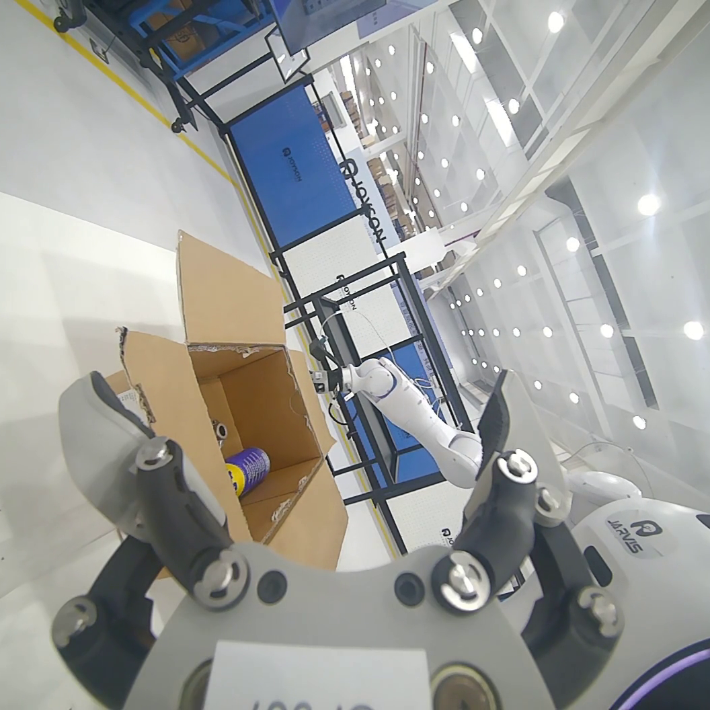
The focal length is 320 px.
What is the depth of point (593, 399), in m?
4.961
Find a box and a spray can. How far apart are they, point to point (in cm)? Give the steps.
Box: pixel (255, 376), depth ≈ 63.9 cm
Spray can: pixel (249, 466), depth ≈ 53.0 cm
Offset in the image plane ≈ 14.6 cm
Depth offset = 63.9 - 53.0 = 10.9 cm
Total distance = √(offset in the image plane² + depth offset²) = √(14.6² + 10.9²) = 18.2 cm
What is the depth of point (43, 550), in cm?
27.4
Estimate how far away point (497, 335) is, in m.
6.219
